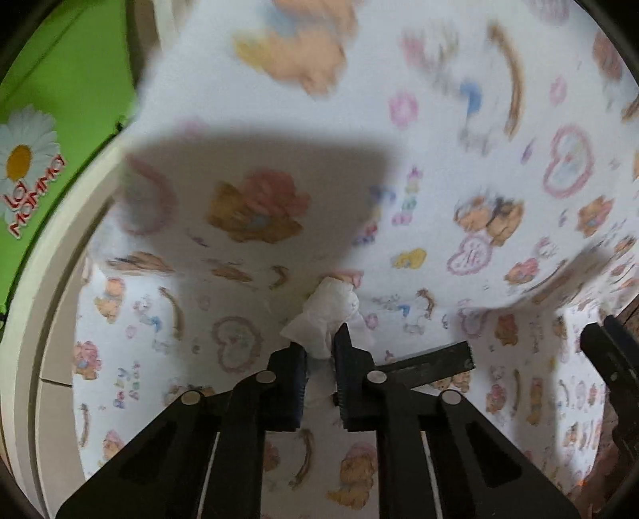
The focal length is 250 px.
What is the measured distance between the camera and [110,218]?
64 millimetres

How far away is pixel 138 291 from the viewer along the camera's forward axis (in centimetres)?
14.1

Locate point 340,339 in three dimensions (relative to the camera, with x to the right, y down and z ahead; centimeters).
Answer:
(1.0, 3.1, 10.1)

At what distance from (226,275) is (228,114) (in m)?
0.09

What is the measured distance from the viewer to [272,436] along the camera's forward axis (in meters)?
0.11

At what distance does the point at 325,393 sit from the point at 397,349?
5.9 centimetres

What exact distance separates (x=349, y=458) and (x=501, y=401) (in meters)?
0.12

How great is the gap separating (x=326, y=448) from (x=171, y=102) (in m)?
0.17

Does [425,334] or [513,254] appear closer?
[513,254]

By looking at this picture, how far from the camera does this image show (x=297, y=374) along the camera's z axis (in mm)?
82

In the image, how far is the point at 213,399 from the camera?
0.227 ft

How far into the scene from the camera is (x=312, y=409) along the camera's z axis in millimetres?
124

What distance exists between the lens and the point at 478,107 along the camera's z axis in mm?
50

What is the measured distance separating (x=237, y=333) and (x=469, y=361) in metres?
0.16

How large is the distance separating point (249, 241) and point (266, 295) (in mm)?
61

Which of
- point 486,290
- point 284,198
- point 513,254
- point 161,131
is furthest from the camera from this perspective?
point 486,290

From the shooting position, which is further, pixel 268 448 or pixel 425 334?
pixel 425 334

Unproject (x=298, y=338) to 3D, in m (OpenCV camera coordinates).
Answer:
(-0.008, 0.031, 0.101)

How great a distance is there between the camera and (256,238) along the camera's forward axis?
0.09 meters

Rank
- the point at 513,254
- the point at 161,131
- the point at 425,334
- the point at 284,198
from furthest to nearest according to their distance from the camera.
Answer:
the point at 425,334 → the point at 513,254 → the point at 284,198 → the point at 161,131

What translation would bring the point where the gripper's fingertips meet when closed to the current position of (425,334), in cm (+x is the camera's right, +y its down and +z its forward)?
(7.3, 1.1, 1.9)

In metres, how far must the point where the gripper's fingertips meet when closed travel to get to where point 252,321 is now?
0.04

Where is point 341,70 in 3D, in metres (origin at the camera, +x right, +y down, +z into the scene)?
(0.005, -0.046, 0.044)

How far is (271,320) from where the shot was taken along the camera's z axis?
146 mm

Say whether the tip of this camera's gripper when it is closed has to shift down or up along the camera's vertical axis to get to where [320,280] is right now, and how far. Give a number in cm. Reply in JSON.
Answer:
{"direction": "up", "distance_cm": 2.8}

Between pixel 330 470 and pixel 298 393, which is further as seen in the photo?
pixel 330 470

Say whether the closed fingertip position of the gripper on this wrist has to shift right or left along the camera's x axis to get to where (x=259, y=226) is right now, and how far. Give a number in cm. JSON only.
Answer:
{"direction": "left", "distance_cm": 1.9}
